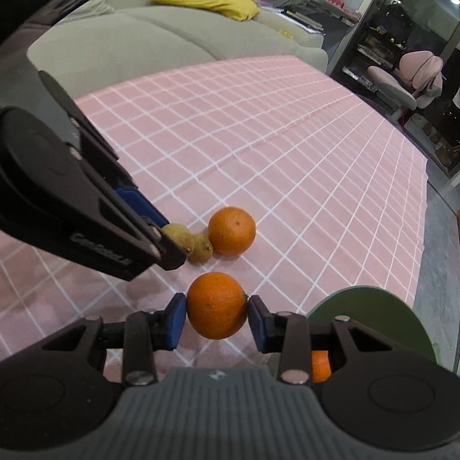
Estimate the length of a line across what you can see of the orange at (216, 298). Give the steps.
Physical span: about 3.8 cm
Opposite edges: (216, 272), (216, 339)
Apparent span = 339 - 272 = 67 px
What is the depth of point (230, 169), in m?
0.334
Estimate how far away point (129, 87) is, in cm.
38.8
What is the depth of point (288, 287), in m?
0.267
